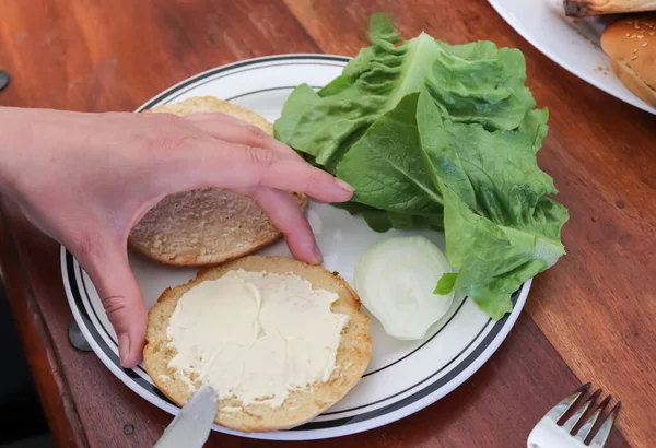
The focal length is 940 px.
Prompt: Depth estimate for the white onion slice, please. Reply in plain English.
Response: The white onion slice has a depth from the camera of 0.468 meters.

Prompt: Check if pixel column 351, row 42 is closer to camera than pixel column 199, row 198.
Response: no

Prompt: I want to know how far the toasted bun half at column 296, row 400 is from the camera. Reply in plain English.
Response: The camera is separated from the toasted bun half at column 296, row 400 by 0.423 meters.

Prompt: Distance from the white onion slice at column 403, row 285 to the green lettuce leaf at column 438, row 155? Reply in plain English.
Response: distance from the green lettuce leaf at column 438, row 155 to the white onion slice at column 403, row 285 is roughly 0.068 meters

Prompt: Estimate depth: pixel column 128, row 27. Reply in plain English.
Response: The distance between the lens and pixel column 128, row 27 is 0.615 meters.

